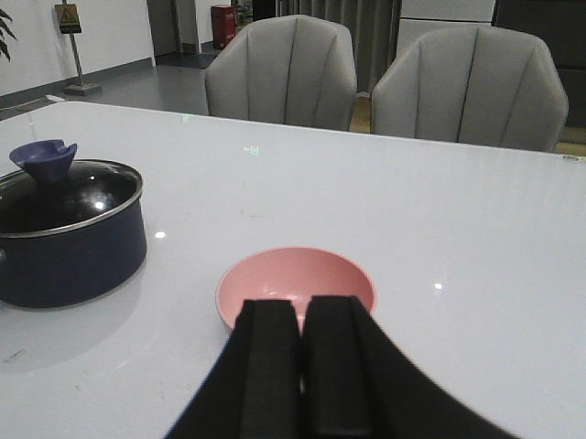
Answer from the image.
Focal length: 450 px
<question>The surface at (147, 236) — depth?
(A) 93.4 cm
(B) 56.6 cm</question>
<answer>B</answer>
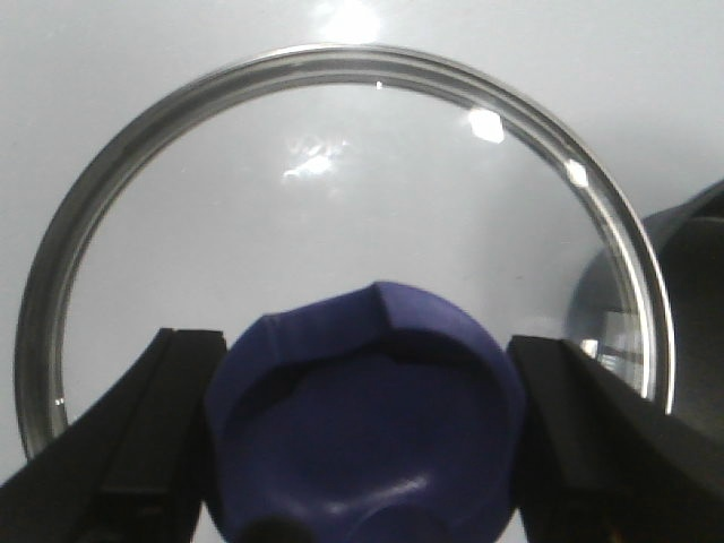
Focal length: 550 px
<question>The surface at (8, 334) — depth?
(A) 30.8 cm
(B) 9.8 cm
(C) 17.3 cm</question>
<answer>A</answer>
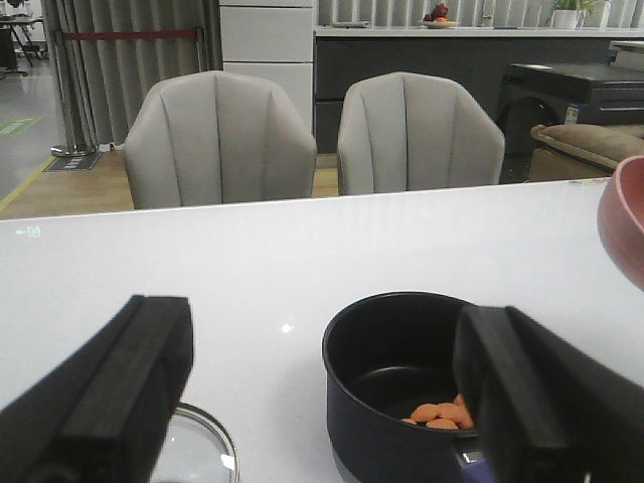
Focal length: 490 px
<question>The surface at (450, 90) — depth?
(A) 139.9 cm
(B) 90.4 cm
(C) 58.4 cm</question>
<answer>A</answer>
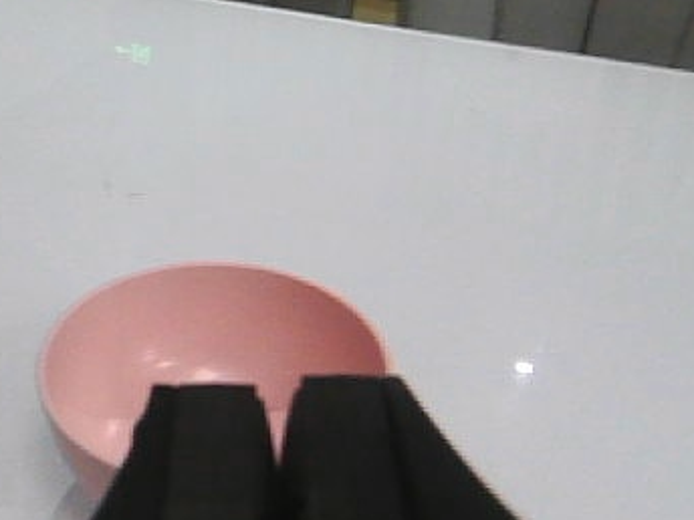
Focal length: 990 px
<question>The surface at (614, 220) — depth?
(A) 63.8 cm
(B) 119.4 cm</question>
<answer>A</answer>
